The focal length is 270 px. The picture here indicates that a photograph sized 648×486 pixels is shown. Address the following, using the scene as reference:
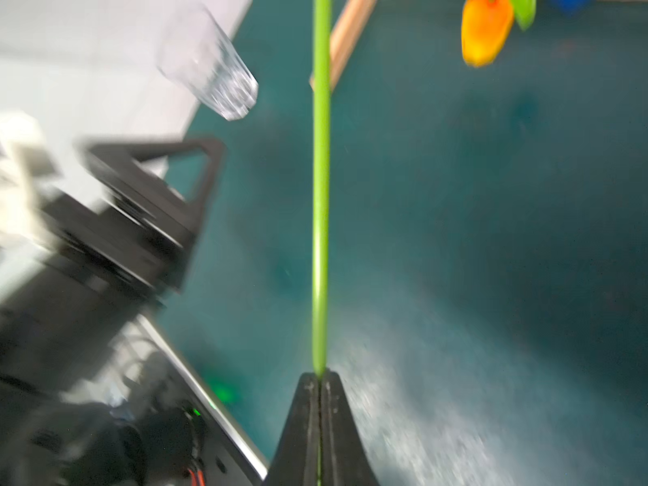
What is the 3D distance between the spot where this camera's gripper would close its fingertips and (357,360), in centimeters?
15.5

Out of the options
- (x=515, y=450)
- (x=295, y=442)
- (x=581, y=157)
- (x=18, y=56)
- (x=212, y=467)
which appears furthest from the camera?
(x=18, y=56)

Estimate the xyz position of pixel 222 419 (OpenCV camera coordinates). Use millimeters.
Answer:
(-101, 164, 269)

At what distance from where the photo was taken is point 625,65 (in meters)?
0.214

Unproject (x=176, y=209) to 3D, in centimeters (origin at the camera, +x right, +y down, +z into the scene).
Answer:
(-7.9, -1.7, 14.1)

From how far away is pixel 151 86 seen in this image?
15.05 inches

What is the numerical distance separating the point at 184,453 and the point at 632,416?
330 mm

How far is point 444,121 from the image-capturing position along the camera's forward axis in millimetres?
257

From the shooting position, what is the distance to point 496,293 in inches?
8.43

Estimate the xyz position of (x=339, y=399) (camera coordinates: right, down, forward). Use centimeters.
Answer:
(0.4, 4.0, 7.6)

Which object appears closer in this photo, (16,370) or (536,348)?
(16,370)

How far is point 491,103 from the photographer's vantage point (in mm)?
245

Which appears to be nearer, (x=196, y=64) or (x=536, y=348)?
(x=536, y=348)

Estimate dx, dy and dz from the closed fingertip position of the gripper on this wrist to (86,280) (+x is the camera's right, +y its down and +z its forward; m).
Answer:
(-0.104, -0.033, 0.023)

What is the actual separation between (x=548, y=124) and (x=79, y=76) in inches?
19.90

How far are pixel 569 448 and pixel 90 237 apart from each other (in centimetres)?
29.7

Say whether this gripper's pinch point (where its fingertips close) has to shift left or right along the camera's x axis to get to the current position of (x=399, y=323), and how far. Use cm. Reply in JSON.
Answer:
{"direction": "right", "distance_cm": 6.7}

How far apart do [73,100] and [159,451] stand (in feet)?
1.282

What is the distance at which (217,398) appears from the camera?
0.932 ft

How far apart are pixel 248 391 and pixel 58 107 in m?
0.393

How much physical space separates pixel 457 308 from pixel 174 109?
46.8cm

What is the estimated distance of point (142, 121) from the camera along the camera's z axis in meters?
0.394

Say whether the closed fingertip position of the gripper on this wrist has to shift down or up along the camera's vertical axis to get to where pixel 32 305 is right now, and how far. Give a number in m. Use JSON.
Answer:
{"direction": "up", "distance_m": 0.025}

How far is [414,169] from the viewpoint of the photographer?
0.846ft

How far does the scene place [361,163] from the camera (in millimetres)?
280

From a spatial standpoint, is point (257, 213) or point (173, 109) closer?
point (257, 213)

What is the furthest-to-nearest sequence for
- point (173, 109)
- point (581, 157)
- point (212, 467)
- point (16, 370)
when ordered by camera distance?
point (173, 109)
point (212, 467)
point (581, 157)
point (16, 370)
